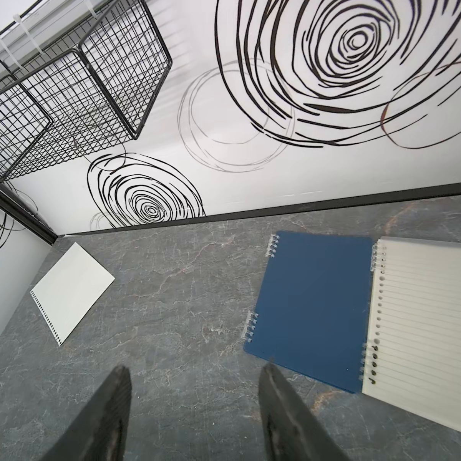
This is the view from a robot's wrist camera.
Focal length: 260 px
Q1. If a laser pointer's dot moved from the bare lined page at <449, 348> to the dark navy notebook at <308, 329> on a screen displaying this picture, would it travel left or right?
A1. left

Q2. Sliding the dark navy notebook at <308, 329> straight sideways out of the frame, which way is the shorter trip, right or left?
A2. right

